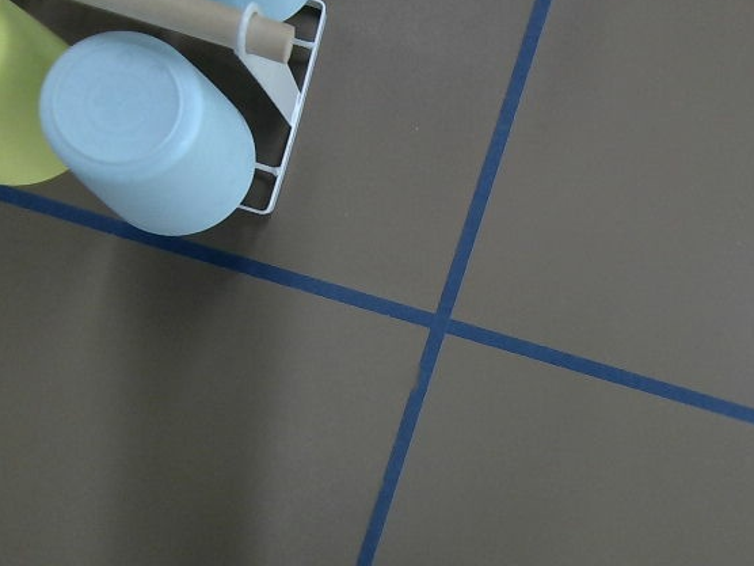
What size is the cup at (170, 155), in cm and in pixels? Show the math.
Actual size ≈ 9.8 cm
Opposite edges: (66, 51), (228, 213)
Size in the image = √((228 − 66)² + (213 − 51)²) = 229 px
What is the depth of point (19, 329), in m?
0.378
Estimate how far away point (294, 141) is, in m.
0.386
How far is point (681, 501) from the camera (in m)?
0.420
